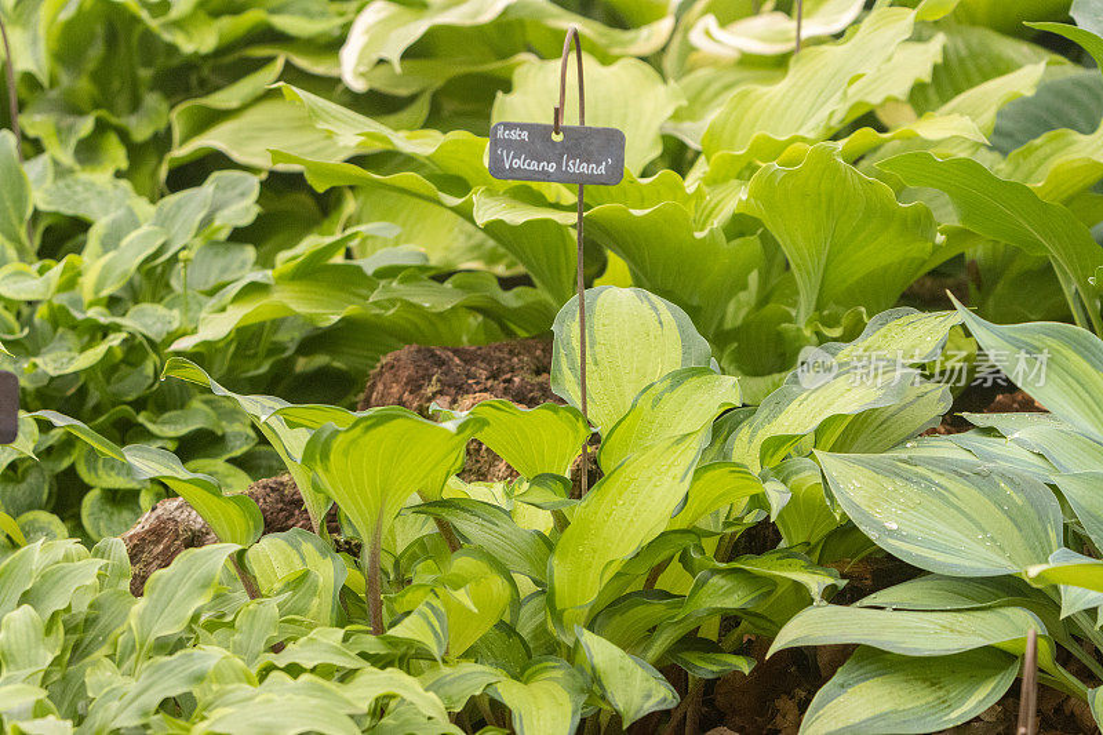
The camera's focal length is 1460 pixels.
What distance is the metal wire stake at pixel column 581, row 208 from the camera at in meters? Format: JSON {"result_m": 0.965}
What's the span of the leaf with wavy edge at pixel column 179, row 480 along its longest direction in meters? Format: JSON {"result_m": 0.152}
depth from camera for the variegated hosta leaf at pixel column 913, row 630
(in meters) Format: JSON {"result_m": 0.824}
